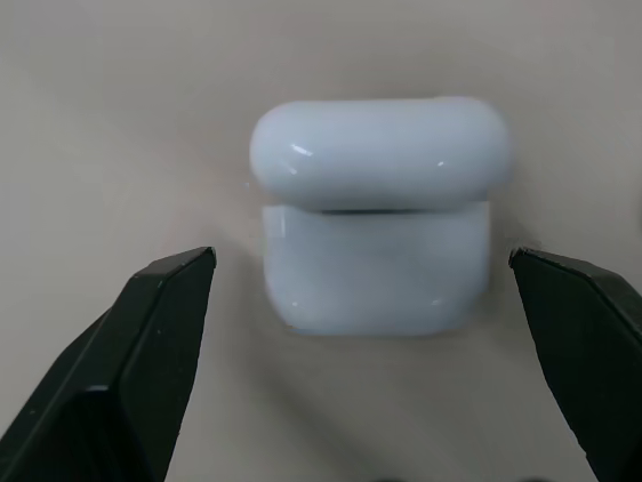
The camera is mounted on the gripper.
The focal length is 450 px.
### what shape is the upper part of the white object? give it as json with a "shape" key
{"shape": "rounded oblong, like a pill"}

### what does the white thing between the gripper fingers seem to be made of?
glossy hard plastic

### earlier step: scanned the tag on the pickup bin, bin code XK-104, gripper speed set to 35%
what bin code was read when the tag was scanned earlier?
the bin code was XK-104.

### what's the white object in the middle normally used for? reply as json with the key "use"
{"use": "storing and charging wireless earbuds"}

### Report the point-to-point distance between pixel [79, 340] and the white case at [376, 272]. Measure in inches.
The real-world distance between pixel [79, 340] and the white case at [376, 272] is approximately 2.1 inches.

